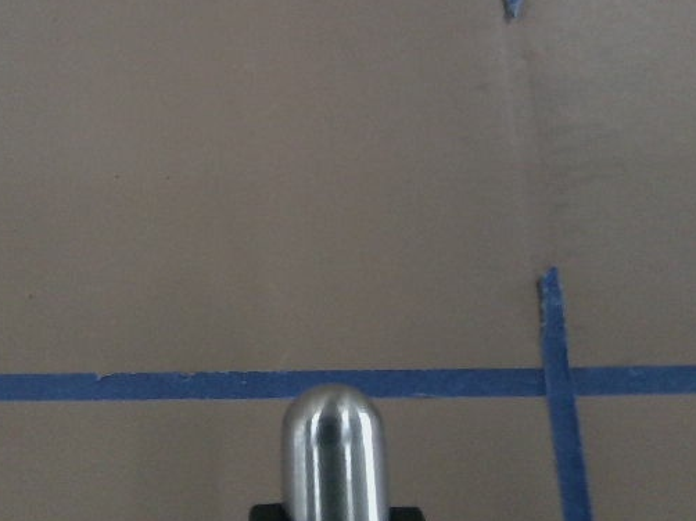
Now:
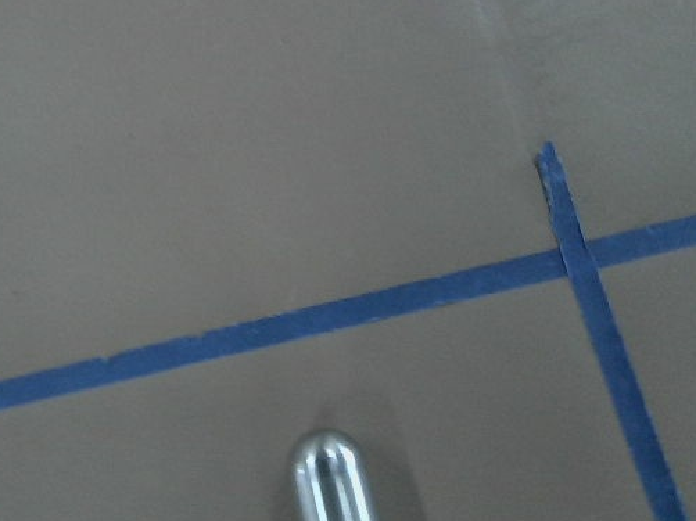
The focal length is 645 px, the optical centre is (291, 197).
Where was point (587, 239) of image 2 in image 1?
[571, 365]
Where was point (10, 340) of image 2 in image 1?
[16, 338]
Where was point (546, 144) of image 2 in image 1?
[551, 269]
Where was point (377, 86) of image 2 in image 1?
[405, 178]
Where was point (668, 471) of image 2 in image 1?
out of view
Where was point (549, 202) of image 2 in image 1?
[542, 323]
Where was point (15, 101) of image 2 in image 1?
[72, 119]
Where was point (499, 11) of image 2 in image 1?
[532, 134]
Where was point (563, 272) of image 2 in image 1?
[542, 391]
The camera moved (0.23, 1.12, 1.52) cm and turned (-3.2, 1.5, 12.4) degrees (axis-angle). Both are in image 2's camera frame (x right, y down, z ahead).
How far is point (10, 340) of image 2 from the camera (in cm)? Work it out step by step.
Same point in image 1: (16, 338)
Lens distortion: small
With the camera's turn undone = (16, 338) rotated by (3.2, -1.5, -12.4) degrees = (33, 359)
Parallax in x = 33 - 10 = 23 px
Pixels from centre = 33 - 291 = -258 px
Depth = (focal length * move right - pixels from centre * move ahead) / parallax = (645 * 0.23 - (-258) * 1.52) / 23 = (148.35 - (-392.16)) / 23 = 540.51 / 23 = 23.5 cm
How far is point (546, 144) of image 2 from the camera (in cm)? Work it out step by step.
Same point in image 1: (551, 269)
Lens distortion: small
With the camera's turn undone = (551, 269) rotated by (3.2, -1.5, -12.4) degrees = (537, 178)
Parallax in y = 178 - 144 = 34 px
Pixels from centre = 178 - 197 = -19 px
Depth = (focal length * move down - pixels from centre * move ahead) / parallax = (645 * 1.12 - (-19) * 1.52) / 34 = (722.4 - (-28.88)) / 34 = 751.28 / 34 = 22.1 cm
